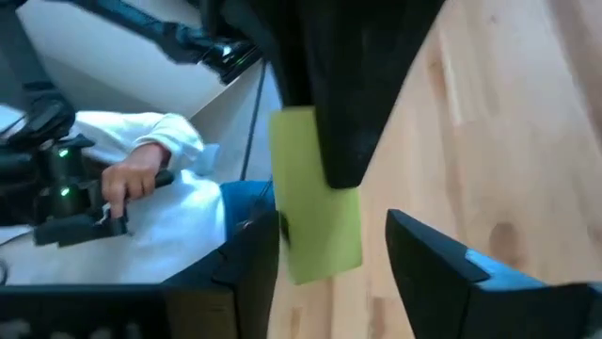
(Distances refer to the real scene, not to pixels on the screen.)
Question: Please compute the straight-line distance between the spot at pixel <352, 249> and the spot at pixel <78, 74>.
Answer: 3548 millimetres

Question: Camera-to-spot at pixel <465, 105> range?
Answer: 276 millimetres

Question: how far away is the spot at pixel <465, 105> from the spot at pixel <262, 121>
Answer: 2230 millimetres

Question: Check whether the distance from the camera to the spot at pixel <443, 260> exceeds 40 millimetres. Write 1 for yes and 0 for no.
Answer: 1

Question: The spot at pixel <75, 318> — depth?
Answer: 36 millimetres

Question: Is the spot at pixel <546, 169> further back in the scene than the spot at pixel <352, 249>? Write 1 for yes and 0 for no.
Answer: 1

Question: Which of these two is further from the camera: the spot at pixel <262, 121>, the spot at pixel <78, 74>?
Answer: the spot at pixel <78, 74>

